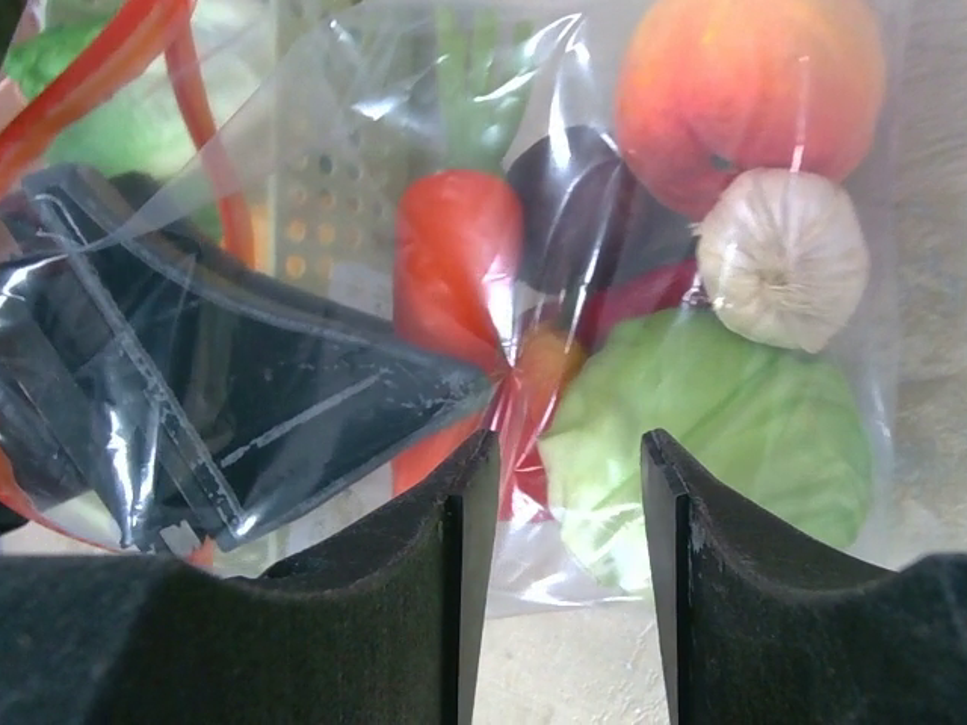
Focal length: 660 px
To grab the pale-green cabbage at (x=753, y=401), do I steer left or right?
I'm going with right.
From the fingertips, how far forward (along the gripper axis) is the bag at (x=556, y=234)? Round it.
Roughly 3 in.
Guess how far the pale-green cabbage at (x=753, y=401) is from the lens. Round it.
Roughly 7 in.
